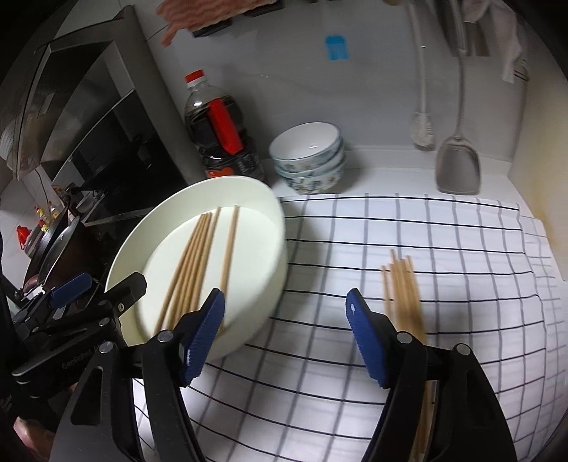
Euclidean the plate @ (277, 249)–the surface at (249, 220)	14.1 cm
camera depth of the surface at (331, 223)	30.7 cm
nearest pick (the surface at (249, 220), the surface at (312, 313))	The surface at (312, 313)
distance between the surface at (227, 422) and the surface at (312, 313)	16.3 cm
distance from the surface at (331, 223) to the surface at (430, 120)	27.0 cm
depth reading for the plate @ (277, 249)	20.6 cm
